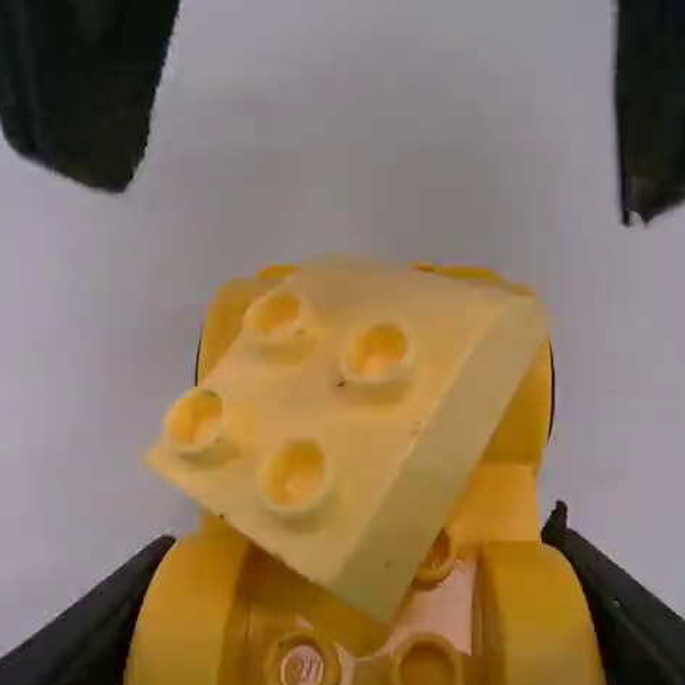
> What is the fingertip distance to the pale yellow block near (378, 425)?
40 millimeters.
